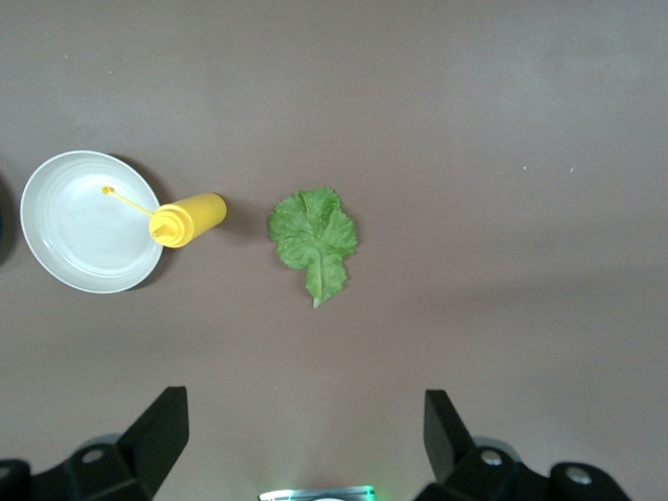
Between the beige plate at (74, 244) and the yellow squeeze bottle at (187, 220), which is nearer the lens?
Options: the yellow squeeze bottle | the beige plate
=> the yellow squeeze bottle
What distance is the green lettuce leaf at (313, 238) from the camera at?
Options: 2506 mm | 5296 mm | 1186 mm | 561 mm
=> 561 mm
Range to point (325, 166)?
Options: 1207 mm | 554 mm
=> 554 mm
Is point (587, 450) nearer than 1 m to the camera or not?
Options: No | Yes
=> Yes
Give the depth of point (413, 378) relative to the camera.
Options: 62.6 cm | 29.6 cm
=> 62.6 cm
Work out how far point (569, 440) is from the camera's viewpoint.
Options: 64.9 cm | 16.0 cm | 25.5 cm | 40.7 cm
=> 64.9 cm
